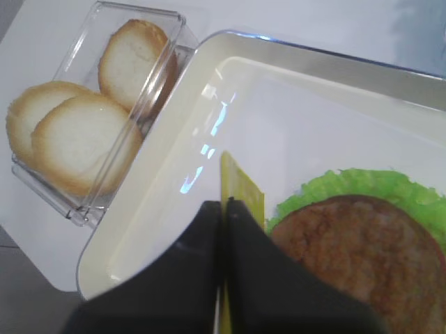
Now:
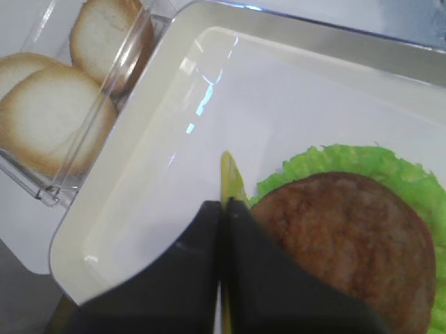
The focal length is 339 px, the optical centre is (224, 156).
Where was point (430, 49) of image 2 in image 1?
[440, 78]
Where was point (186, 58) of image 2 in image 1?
[207, 85]
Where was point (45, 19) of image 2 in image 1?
[76, 50]
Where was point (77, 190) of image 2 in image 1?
[104, 210]
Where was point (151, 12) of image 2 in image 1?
[176, 43]
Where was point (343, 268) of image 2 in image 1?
[361, 286]
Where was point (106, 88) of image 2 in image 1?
[134, 114]
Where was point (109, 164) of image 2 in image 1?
[135, 185]
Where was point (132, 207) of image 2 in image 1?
[155, 226]
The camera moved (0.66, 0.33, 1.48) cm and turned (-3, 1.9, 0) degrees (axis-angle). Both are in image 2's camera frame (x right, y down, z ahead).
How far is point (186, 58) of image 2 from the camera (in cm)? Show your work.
In image 1: (207, 85)
Lens distortion: small
With the camera's turn undone = (207, 85) rotated by (3, -1.9, 0) degrees = (195, 66)
Disparity in x = 195 - 186 = 9 px, too small to triangulate
Depth ≈ 29.7 cm
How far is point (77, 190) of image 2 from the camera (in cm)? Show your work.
In image 1: (104, 210)
Lens distortion: small
With the camera's turn undone = (104, 210) rotated by (3, -1.9, 0) degrees = (92, 192)
Disparity in x = 92 - 77 = 15 px
Pixels from centre = 92 - 224 = -132 px
Depth = (focal length * move right - pixels from centre * move ahead) / disparity = (339 * 0.66 - (-132) * 1.48) / 15 = (223.74 - (-195.36)) / 15 = 419.1 / 15 = 27.9 cm
